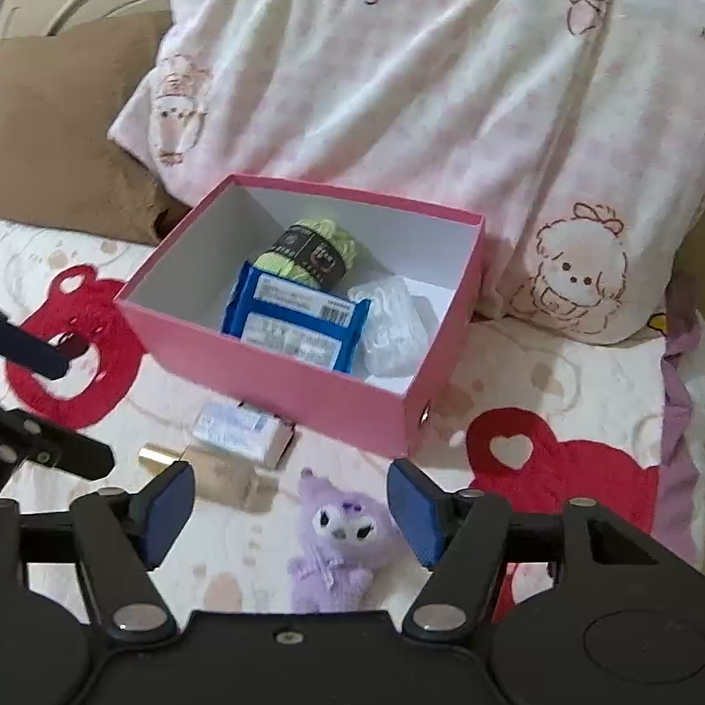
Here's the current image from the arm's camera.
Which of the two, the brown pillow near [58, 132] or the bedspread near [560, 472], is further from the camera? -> brown pillow
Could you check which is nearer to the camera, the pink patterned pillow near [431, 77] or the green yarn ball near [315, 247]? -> pink patterned pillow
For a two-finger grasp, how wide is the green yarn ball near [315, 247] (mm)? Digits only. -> 80
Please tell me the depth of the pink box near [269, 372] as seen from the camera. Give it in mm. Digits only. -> 391
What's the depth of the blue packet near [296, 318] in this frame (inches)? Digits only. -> 17.9
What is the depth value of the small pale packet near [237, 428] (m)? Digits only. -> 0.436
